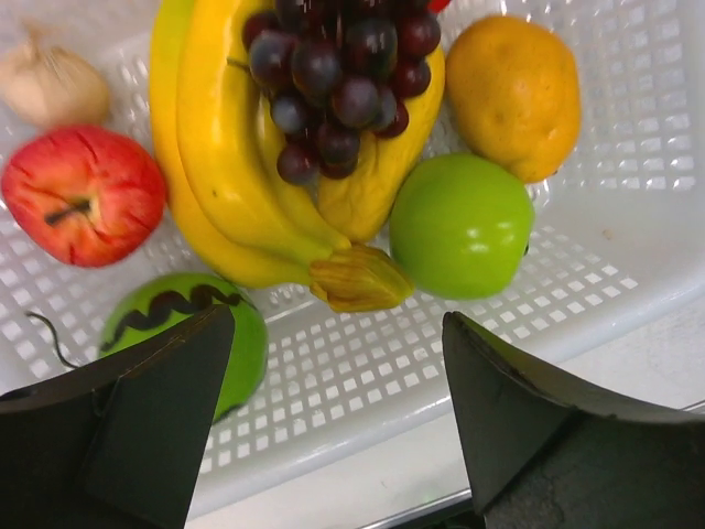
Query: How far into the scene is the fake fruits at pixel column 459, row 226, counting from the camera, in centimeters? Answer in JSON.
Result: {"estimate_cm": 21}
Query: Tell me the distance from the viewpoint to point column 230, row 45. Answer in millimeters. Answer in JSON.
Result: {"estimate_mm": 178}
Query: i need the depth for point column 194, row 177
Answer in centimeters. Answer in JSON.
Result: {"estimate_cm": 20}
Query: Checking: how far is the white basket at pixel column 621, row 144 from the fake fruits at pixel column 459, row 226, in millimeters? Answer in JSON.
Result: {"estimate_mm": 105}
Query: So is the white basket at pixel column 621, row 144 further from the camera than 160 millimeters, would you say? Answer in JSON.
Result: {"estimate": true}
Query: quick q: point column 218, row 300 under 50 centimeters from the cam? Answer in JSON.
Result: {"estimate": true}
